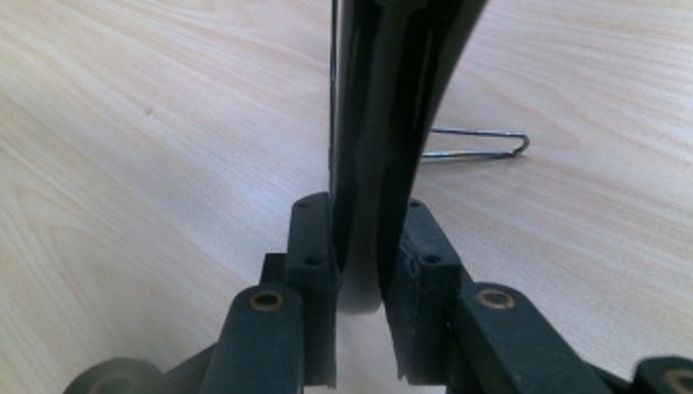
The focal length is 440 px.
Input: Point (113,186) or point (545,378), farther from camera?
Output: point (113,186)
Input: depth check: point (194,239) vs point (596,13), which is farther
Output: point (596,13)
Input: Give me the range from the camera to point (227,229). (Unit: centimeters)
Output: 19.8
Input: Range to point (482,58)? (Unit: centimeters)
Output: 23.5
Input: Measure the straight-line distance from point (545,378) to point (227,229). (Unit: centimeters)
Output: 16.3
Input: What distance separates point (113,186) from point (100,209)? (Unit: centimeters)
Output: 1.4
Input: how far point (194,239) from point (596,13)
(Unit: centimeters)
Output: 23.6
